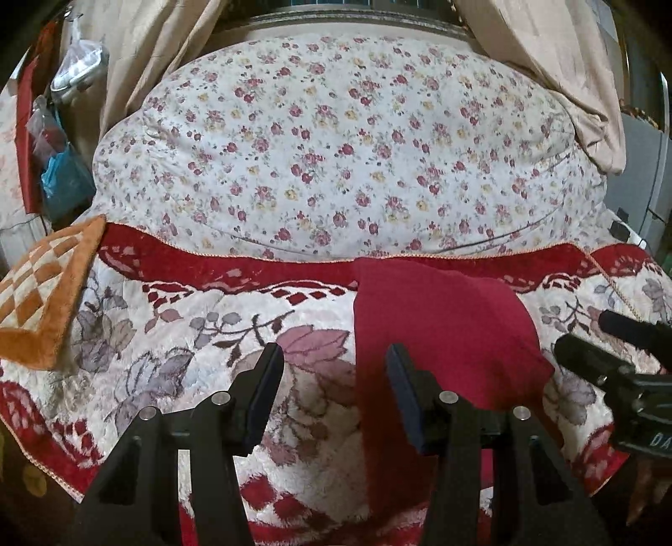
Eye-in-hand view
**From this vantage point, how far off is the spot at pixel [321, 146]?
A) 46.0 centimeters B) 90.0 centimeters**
A)

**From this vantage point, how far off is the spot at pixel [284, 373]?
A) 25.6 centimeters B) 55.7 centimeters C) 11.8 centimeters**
A)

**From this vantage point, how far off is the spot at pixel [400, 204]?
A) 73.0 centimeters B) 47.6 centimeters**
B)

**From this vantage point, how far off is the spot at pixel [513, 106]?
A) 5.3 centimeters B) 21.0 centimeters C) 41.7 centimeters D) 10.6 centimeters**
C)

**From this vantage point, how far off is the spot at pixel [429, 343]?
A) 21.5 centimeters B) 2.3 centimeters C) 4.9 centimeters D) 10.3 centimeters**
A)

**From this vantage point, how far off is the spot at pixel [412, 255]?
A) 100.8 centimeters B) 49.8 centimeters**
B)

